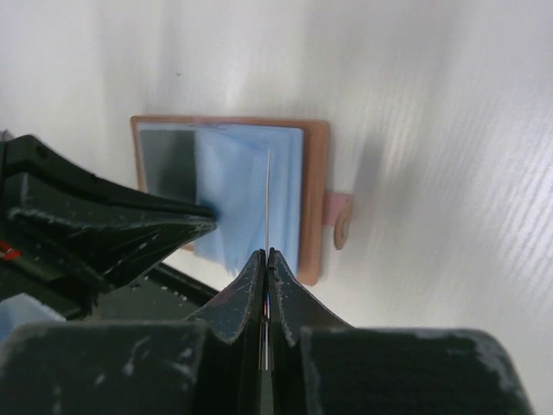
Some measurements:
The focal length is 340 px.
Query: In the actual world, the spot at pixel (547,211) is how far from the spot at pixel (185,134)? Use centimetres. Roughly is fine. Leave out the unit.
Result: 21
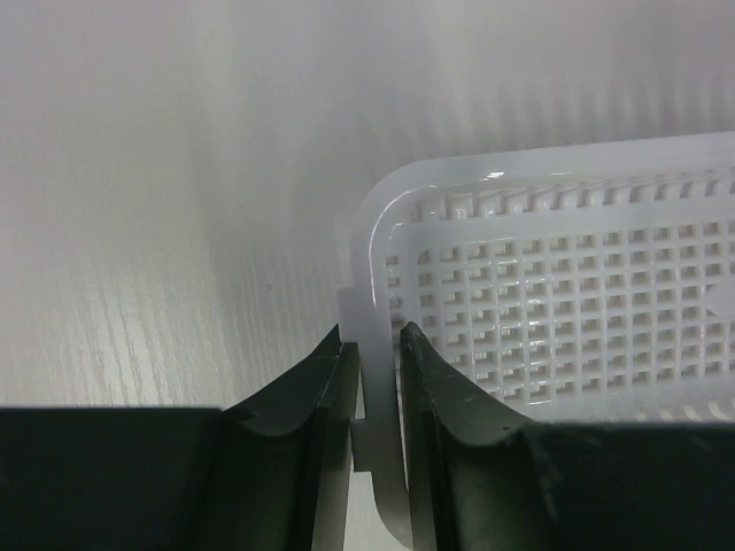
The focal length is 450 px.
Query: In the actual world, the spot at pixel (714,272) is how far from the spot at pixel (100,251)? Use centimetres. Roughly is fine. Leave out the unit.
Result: 21
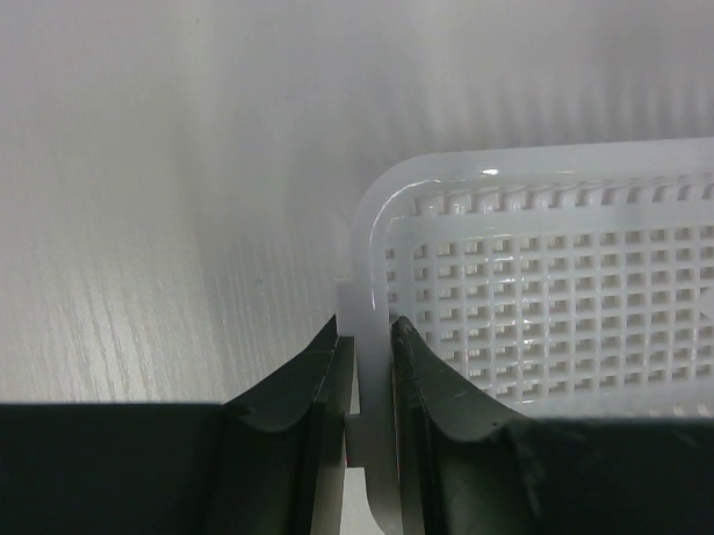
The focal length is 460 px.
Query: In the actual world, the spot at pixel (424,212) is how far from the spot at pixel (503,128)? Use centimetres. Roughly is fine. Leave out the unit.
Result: 4
